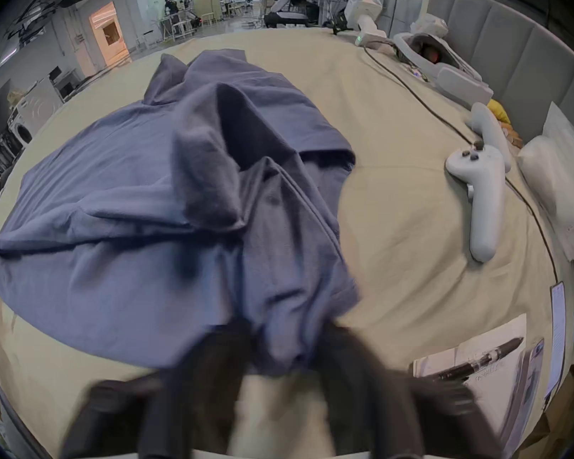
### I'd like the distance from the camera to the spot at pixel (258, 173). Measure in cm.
11.8 cm

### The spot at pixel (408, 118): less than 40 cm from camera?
yes

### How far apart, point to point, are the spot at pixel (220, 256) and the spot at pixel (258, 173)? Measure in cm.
5.4 cm

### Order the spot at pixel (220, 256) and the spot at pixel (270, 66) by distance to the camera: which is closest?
the spot at pixel (220, 256)

